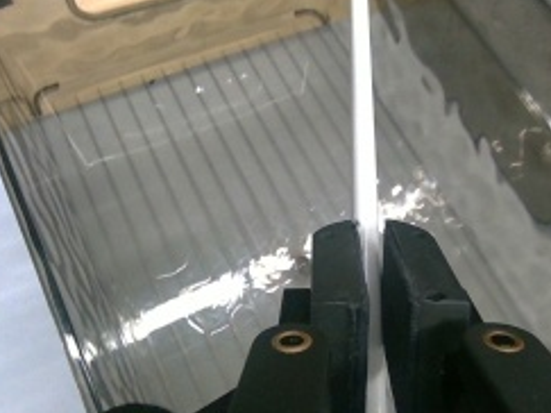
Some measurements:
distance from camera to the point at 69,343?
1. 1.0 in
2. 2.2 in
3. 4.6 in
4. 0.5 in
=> 3. 4.6 in
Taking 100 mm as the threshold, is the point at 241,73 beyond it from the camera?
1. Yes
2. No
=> 1. Yes
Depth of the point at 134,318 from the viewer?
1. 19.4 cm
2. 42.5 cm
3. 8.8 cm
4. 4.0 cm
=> 1. 19.4 cm
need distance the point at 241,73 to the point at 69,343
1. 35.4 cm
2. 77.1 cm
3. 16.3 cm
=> 3. 16.3 cm
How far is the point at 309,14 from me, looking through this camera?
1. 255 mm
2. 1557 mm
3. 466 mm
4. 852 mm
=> 1. 255 mm
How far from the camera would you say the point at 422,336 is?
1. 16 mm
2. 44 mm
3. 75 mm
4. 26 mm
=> 3. 75 mm
